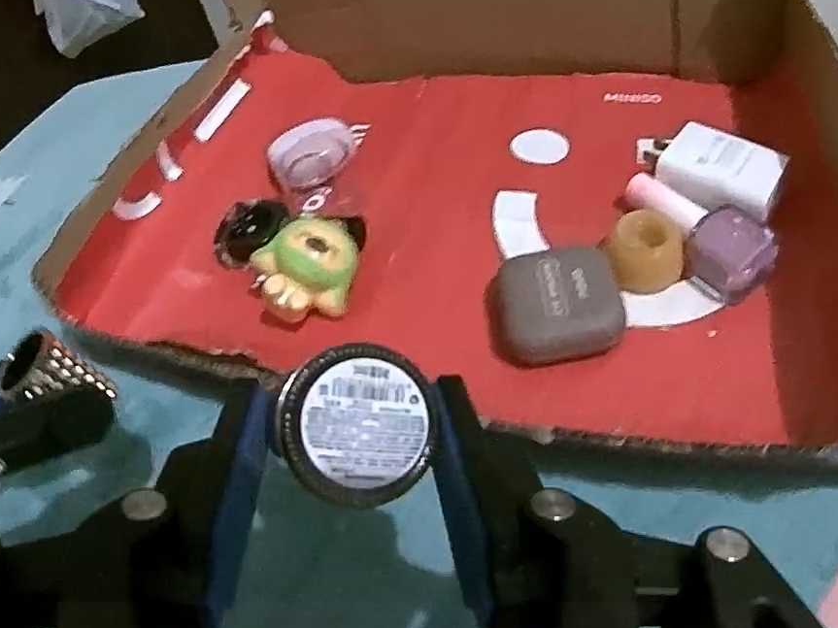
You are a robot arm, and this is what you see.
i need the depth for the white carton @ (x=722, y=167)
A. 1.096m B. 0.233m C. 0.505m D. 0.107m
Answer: B.
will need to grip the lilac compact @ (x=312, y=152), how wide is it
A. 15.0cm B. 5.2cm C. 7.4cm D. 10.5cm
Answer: B.
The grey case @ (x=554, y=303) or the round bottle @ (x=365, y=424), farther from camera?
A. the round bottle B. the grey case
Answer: B.
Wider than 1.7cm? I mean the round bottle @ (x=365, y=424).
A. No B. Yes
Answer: B.
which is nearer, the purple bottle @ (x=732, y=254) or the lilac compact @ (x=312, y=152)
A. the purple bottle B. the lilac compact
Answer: A.
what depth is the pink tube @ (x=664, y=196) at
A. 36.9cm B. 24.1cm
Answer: B.
